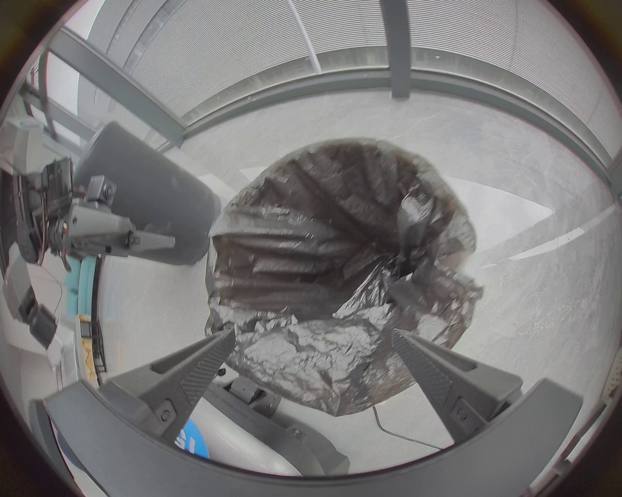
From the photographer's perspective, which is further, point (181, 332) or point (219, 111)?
point (219, 111)

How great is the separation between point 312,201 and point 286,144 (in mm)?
450

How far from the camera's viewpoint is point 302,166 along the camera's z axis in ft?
0.554

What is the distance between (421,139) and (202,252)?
2.453 ft

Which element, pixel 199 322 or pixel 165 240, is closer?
pixel 165 240

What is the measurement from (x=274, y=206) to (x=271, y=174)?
3.7cm

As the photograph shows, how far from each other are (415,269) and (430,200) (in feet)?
0.233

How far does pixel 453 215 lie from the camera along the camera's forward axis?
3.57 inches

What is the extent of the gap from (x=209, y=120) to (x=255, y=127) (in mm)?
504

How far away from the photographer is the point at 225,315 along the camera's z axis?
13.2cm

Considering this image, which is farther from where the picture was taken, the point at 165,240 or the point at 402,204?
the point at 165,240

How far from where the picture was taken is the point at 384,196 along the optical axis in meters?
0.158

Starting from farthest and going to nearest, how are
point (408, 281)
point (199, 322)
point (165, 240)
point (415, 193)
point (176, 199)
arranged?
point (199, 322) > point (176, 199) > point (165, 240) > point (408, 281) > point (415, 193)

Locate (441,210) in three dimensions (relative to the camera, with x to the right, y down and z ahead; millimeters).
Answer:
(93, -27, 99)

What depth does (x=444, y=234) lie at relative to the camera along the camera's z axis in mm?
97

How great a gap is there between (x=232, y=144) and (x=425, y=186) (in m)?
0.835

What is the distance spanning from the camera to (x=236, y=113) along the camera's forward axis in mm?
725

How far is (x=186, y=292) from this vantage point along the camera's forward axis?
515 mm

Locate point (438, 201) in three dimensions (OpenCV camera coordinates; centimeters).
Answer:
(9.1, -3.4, 10.0)

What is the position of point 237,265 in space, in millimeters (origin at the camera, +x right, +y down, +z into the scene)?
(-73, 17, 159)

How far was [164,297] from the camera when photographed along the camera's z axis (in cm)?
56.9

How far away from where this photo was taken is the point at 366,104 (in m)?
0.448

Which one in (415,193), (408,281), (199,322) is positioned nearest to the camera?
(415,193)
